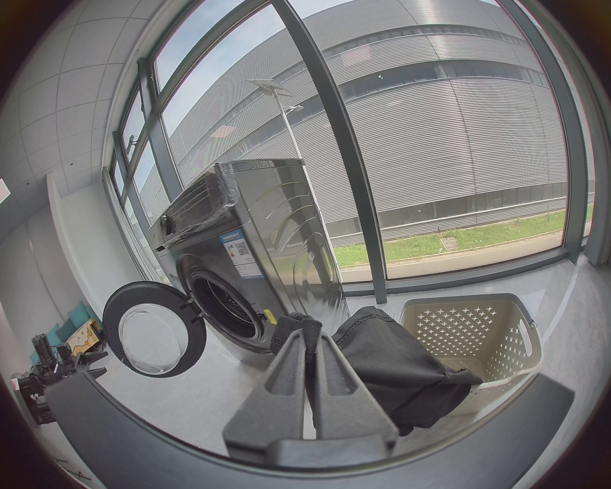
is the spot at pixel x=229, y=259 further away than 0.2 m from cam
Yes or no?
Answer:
Yes
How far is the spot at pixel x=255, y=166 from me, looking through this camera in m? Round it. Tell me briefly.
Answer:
That's 0.34 m.
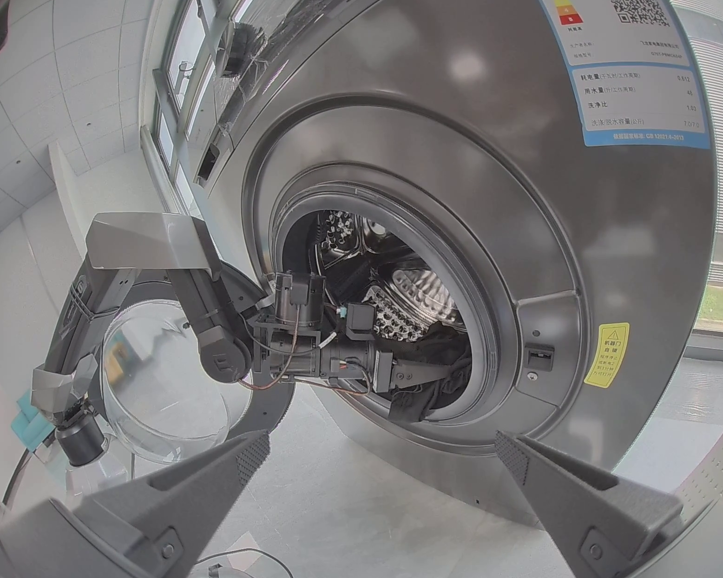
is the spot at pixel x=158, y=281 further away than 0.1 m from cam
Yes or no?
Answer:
Yes
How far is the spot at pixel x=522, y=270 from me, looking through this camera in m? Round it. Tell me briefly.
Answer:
That's 0.13 m.
